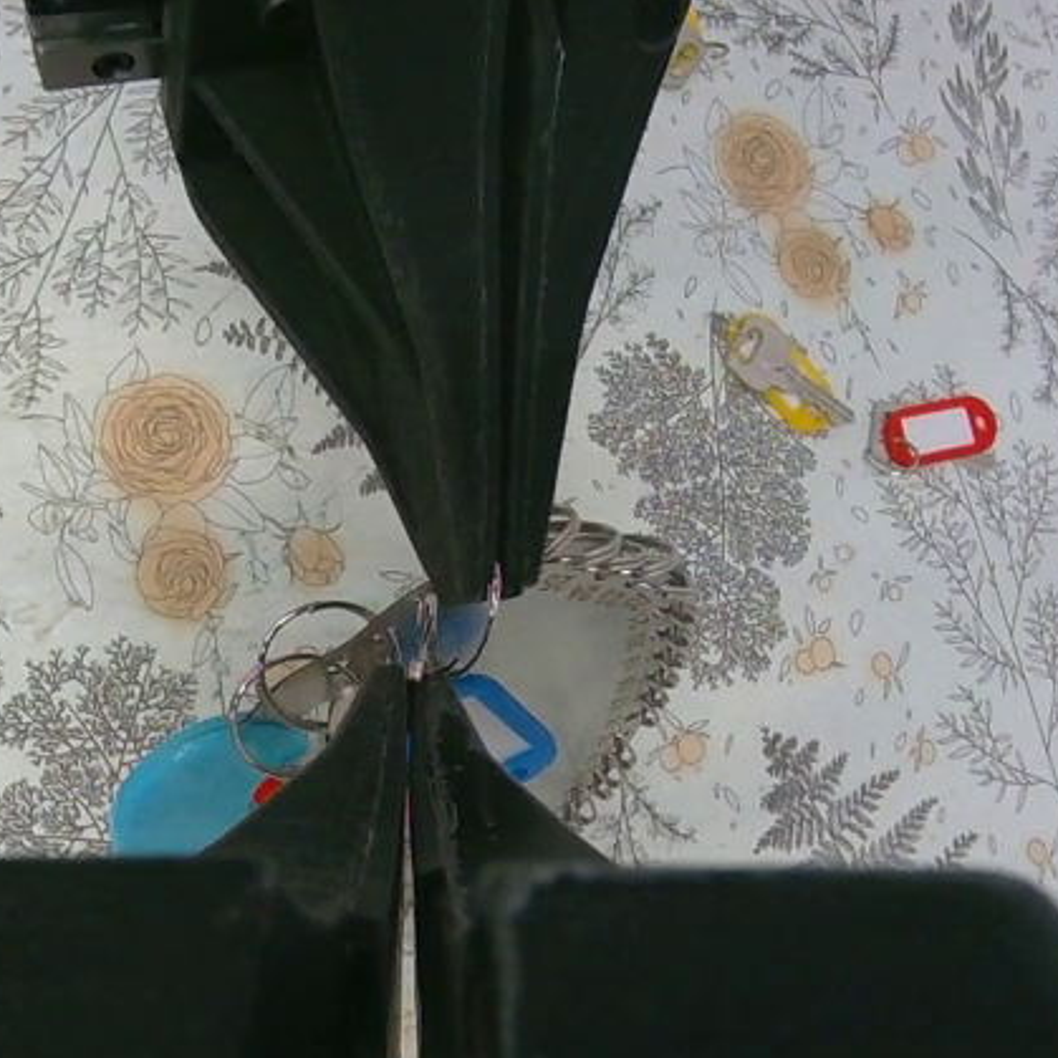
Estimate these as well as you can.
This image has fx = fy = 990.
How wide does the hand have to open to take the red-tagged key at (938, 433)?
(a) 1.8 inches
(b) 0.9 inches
b
